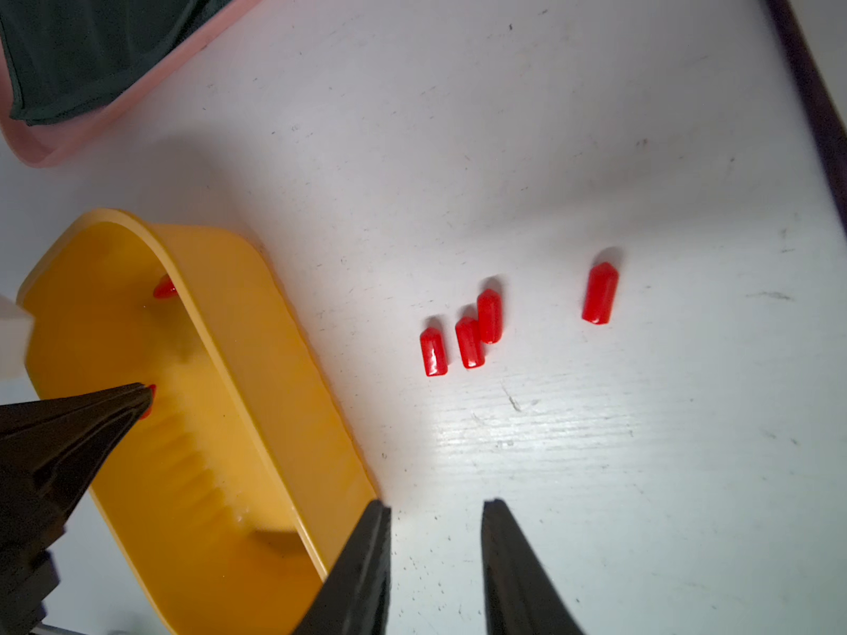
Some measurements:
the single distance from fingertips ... 4.3 in
